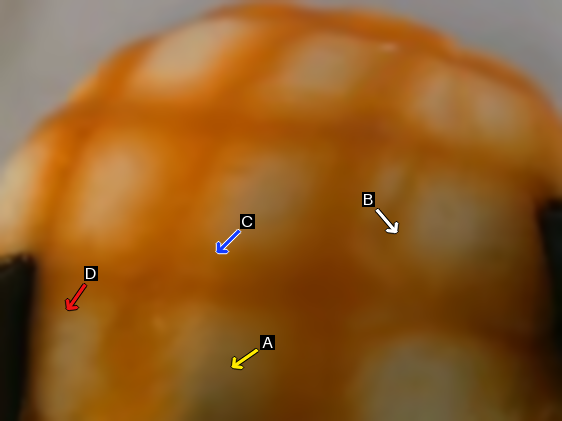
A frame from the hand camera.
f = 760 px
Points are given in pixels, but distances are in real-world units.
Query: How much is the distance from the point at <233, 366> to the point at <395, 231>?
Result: 2.3 centimeters
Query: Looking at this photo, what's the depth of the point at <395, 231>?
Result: 8.4 centimeters
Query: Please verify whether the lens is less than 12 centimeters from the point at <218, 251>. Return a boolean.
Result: true
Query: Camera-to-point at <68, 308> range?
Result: 8.7 centimeters
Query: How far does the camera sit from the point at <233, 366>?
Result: 7.8 centimeters
